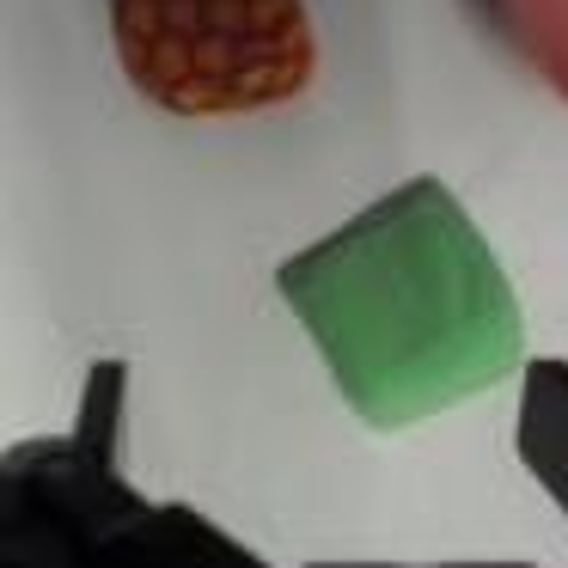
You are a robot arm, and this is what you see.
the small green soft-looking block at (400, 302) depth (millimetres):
312
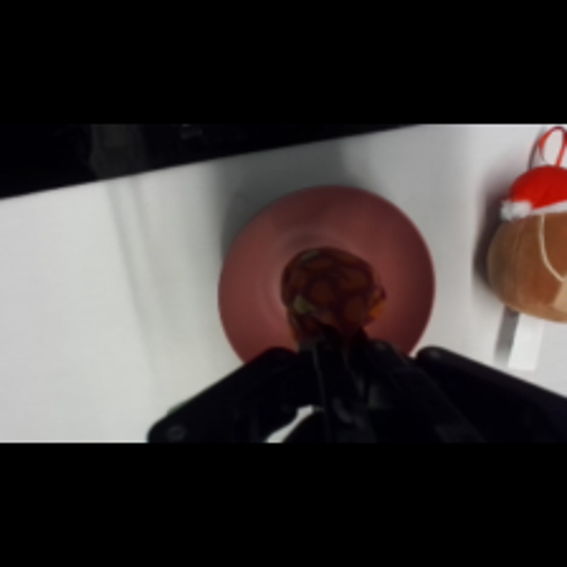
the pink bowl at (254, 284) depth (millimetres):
286
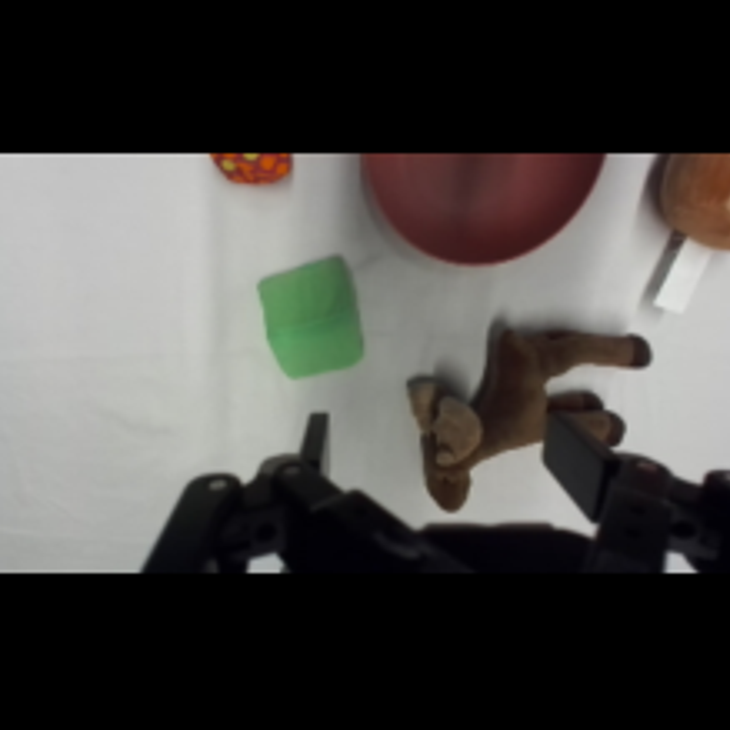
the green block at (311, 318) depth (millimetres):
343
